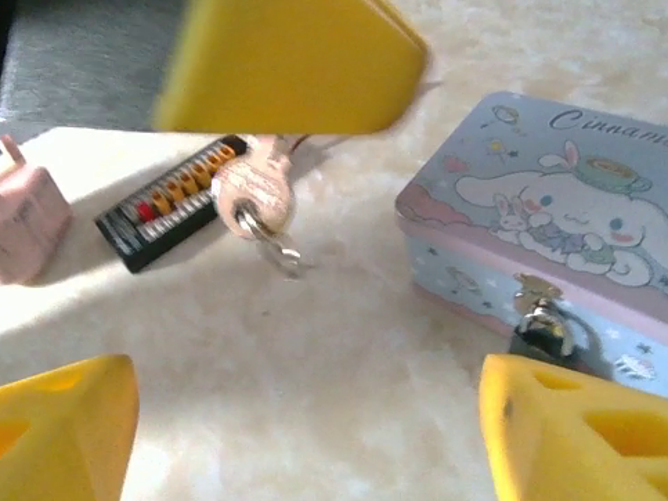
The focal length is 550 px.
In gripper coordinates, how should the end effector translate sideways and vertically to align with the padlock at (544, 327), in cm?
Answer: right: 12.2 / down: 11.8
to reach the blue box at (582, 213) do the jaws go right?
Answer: yep
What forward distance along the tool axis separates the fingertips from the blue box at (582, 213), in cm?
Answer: 17.1
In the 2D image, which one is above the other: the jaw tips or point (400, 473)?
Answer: the jaw tips
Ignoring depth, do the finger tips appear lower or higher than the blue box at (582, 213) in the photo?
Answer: lower
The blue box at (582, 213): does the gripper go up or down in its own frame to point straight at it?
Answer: down
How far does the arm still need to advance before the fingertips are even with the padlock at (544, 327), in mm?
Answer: 148
